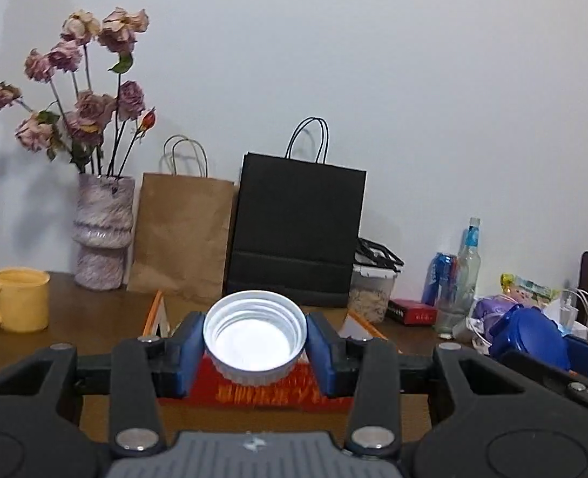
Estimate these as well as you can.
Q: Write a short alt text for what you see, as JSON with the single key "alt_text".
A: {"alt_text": "A robot gripper with blue fingertips holds a round white lid in front of a wooden table with paper bags, a vase of pink flowers, a yellow mug and an open box."}
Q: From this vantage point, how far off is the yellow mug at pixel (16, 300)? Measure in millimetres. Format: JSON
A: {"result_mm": 474}
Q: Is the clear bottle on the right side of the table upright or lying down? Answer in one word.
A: Upright
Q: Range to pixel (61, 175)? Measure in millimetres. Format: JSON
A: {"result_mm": 825}
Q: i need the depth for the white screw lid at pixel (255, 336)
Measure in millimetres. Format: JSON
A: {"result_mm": 143}
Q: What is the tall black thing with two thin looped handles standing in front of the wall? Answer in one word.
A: Bag
